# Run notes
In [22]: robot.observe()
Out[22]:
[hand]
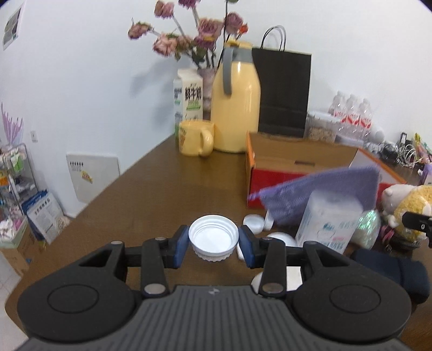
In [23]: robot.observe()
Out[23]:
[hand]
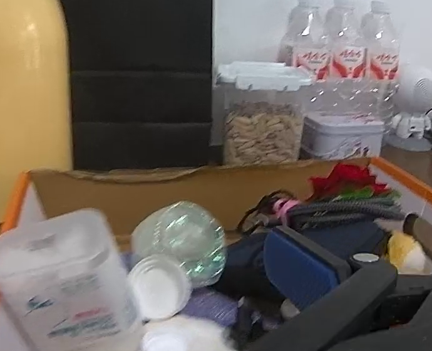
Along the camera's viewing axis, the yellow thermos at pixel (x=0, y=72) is 372mm out.
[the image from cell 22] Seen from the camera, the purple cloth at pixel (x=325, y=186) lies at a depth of 198mm.
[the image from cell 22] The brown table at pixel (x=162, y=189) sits 371mm from the camera.
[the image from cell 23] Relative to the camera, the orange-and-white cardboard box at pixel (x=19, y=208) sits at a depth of 311mm.
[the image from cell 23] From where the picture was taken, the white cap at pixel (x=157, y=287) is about 288mm away.
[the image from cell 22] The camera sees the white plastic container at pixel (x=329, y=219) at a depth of 181mm.
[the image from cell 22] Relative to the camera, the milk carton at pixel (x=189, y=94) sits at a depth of 579mm.
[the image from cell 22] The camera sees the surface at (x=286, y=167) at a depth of 477mm.
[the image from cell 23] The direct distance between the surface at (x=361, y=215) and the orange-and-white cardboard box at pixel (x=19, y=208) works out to 233mm.
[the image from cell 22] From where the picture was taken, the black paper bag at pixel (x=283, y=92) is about 591mm away.
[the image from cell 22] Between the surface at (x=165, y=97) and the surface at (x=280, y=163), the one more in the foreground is the surface at (x=280, y=163).
